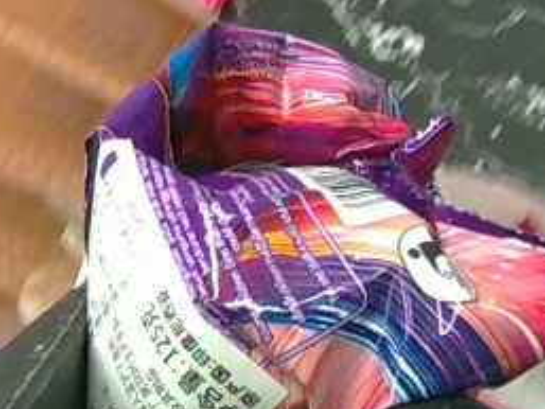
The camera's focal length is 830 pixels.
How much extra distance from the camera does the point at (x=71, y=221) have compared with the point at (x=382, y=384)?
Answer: 62.9 centimeters
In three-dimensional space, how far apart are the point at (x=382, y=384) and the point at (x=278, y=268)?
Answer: 2.0 centimeters
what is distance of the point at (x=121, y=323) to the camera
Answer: 11.3 centimeters
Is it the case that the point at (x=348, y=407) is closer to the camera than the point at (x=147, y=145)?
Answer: Yes
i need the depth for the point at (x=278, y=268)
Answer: 10.9 centimeters
